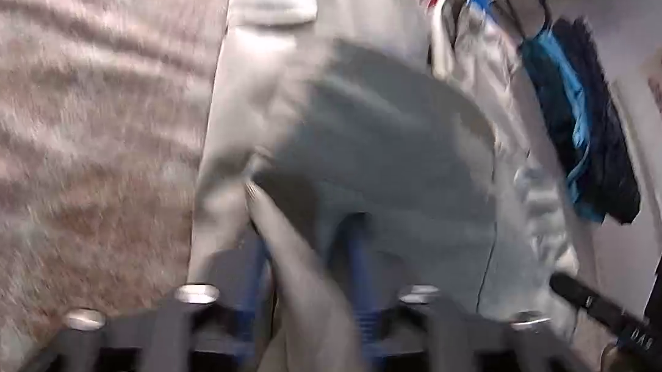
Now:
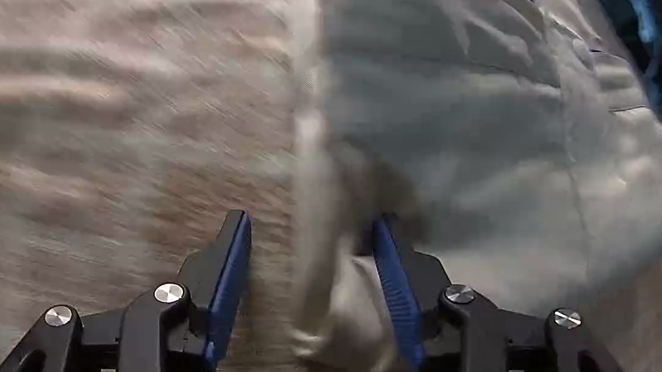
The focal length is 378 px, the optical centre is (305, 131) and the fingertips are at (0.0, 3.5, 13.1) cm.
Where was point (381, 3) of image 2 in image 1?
[315, 104]
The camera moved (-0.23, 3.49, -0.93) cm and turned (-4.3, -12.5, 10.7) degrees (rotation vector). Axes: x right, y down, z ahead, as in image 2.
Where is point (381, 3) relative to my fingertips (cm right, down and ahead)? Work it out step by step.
Same point in image 1: (315, 104)
Lens distortion: too large to triangulate
Depth ~ 14.0 cm
Right of the camera ~ 3.0 cm
Down from the camera ~ -5.0 cm
From the fingertips = (right, down, depth) - fingertips = (3.0, -5.0, 14.0) - (0.0, 3.5, 13.1) = (3.0, -8.5, 0.9) cm
If I closed now, would that point be between the fingertips? no
